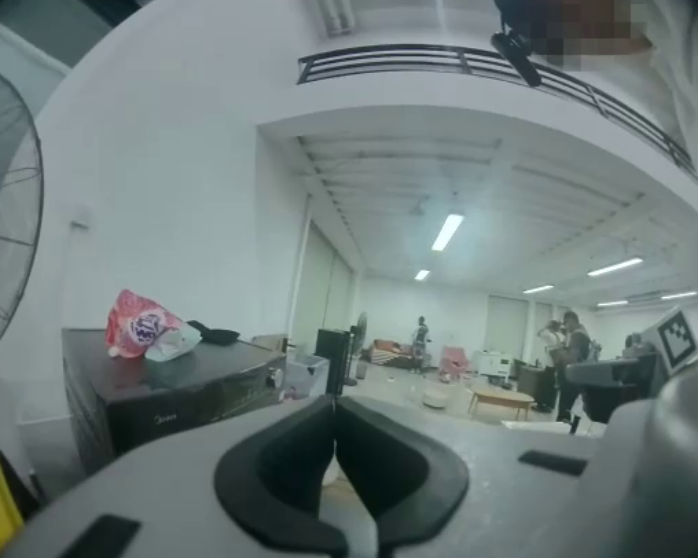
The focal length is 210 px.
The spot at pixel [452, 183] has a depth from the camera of 2136 millimetres.
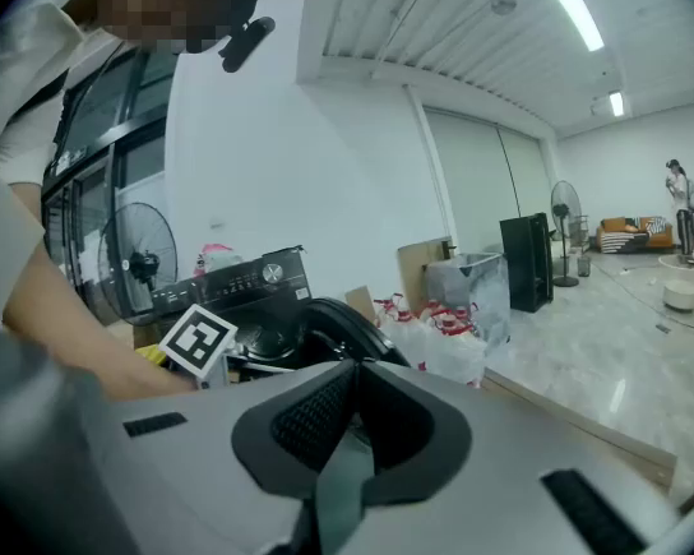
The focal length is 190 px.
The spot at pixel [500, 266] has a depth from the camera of 1249 millimetres.
